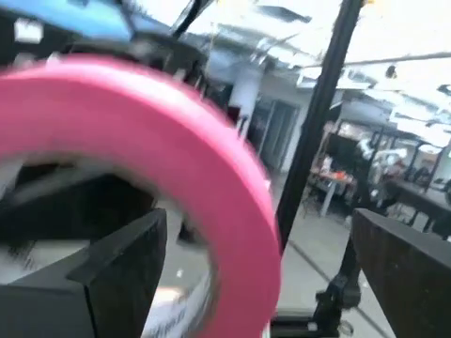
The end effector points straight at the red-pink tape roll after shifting 2 inches left and 2 inches up.
